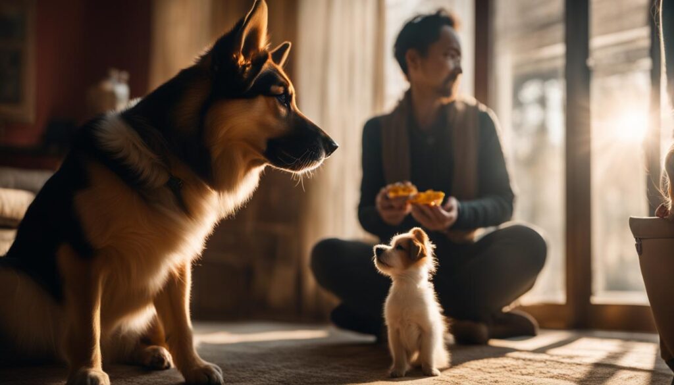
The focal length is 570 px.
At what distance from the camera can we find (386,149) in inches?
90.4

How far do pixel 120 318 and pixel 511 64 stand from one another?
2.57m

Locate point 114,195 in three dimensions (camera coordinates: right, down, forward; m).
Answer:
(-0.52, 0.01, 1.33)

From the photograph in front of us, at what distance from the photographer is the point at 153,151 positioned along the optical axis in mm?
1368

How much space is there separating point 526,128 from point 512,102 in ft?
0.54

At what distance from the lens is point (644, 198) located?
9.30 ft

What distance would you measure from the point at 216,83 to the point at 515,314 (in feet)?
5.08

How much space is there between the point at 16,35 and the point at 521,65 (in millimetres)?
3230

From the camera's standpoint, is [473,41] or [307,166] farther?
[473,41]

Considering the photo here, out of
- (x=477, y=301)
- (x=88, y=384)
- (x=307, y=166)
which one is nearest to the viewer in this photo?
(x=88, y=384)

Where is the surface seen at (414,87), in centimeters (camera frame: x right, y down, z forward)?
(31, -42, 231)

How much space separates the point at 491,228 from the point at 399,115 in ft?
3.59

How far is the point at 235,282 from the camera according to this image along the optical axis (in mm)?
3434

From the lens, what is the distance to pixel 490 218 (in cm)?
209

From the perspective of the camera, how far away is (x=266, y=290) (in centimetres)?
339

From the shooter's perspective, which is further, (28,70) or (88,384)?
(28,70)

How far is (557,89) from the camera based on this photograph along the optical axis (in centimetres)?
310

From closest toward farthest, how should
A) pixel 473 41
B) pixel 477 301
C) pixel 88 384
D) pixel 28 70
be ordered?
pixel 88 384 → pixel 477 301 → pixel 473 41 → pixel 28 70

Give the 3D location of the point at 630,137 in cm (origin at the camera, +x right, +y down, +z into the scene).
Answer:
(149, -28, 292)

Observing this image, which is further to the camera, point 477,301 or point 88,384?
point 477,301

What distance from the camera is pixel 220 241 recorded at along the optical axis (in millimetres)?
3453

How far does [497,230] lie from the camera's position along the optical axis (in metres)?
2.19

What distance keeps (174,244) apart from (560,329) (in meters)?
2.20
